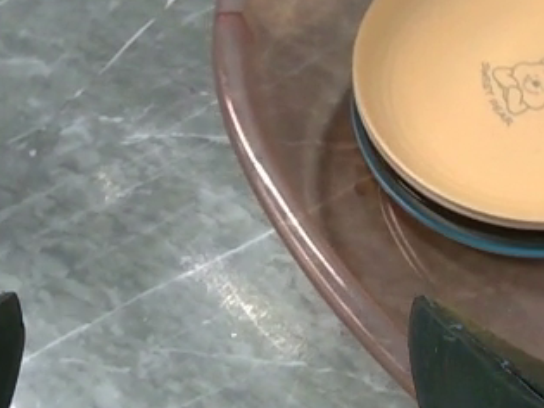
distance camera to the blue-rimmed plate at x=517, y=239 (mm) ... 371
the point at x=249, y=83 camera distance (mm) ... 289
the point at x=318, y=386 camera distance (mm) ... 387
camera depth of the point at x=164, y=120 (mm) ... 477
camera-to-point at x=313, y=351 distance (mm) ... 395
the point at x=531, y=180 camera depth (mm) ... 378
